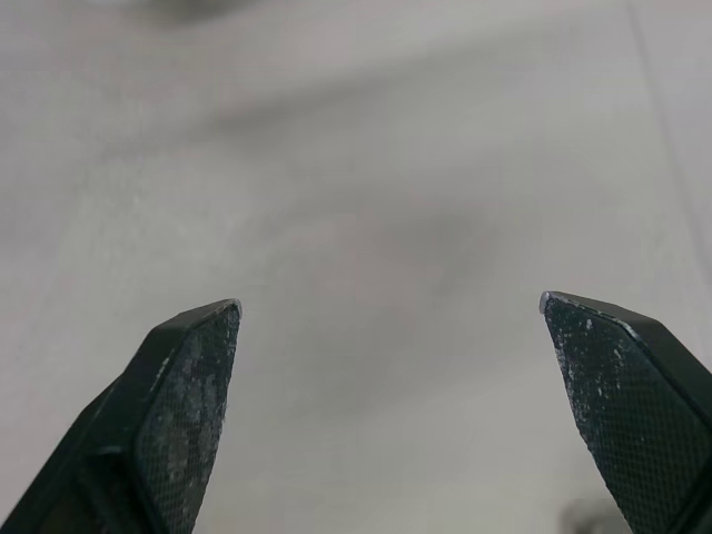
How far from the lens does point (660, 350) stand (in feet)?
0.22

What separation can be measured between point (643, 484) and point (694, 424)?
0.052ft

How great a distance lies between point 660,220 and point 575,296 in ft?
0.42

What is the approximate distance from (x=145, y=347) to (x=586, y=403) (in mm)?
81

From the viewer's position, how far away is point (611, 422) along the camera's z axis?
76mm

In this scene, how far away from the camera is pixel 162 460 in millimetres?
61

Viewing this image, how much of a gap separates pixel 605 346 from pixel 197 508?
0.07m

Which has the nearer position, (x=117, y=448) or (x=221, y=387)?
(x=117, y=448)

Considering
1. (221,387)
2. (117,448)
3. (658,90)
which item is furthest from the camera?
(658,90)

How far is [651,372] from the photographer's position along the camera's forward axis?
0.07 m

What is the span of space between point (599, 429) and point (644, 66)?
0.18 meters

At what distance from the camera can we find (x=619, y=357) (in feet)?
0.24

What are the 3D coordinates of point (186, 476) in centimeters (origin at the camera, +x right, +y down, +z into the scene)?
(-2.7, 3.3, 6.8)

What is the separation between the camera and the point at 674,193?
192 millimetres

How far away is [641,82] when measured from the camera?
0.19 meters

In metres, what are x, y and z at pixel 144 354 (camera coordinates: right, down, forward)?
(-0.034, 0.014, 0.069)

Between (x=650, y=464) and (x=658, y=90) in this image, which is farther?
(x=658, y=90)

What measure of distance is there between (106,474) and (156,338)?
2.2cm

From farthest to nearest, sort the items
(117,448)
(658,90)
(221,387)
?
(658,90) → (221,387) → (117,448)

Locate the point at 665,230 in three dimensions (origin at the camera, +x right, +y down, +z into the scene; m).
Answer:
(0.135, -0.016, 0.191)

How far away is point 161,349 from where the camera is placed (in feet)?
0.23

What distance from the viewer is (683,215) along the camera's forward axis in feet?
0.63
